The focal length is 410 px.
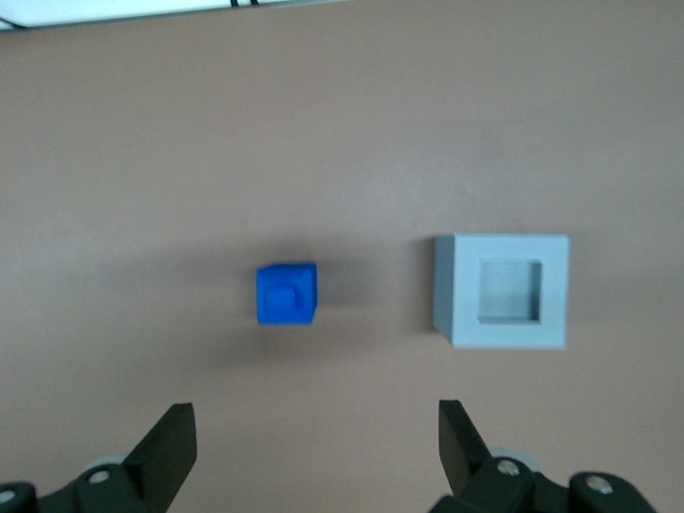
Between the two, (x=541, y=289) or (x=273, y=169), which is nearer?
(x=541, y=289)

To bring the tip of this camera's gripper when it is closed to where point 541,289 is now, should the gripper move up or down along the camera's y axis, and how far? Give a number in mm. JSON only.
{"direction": "up", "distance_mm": 28}

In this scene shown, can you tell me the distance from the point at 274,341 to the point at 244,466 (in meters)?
0.14

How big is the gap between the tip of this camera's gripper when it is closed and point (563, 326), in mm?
255

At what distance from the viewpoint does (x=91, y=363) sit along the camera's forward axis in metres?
0.42

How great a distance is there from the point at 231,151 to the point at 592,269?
376 millimetres

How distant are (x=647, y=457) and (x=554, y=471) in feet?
0.31

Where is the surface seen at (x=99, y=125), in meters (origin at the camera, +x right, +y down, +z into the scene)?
(-0.243, -0.130, 0.401)

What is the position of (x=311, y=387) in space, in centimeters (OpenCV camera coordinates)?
(-3.6, 13.2, 41.6)

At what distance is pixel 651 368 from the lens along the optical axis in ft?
1.35

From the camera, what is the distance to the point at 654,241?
405 mm

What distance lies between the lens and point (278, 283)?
33.4 cm

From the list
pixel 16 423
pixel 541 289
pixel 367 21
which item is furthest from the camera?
pixel 16 423

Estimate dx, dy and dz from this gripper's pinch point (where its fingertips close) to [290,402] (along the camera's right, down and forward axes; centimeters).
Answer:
(-4.8, 9.4, 26.2)

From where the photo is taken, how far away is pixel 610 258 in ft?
1.33

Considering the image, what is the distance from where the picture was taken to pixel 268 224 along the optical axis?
40.7 centimetres

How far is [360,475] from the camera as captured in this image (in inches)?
16.56

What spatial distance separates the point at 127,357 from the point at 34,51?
31.3 centimetres

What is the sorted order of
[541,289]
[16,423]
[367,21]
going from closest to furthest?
[541,289] → [367,21] → [16,423]

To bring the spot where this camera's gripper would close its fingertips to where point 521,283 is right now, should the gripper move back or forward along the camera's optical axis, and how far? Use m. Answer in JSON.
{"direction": "forward", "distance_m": 0.182}

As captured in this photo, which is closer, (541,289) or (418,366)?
(541,289)

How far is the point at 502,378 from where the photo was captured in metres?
0.41

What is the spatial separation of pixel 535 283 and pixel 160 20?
1.385ft

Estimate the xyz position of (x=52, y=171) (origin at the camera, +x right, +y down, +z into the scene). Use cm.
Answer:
(-29.1, -8.5, 40.4)

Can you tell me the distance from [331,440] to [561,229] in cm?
31.3

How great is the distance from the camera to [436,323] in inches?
15.60
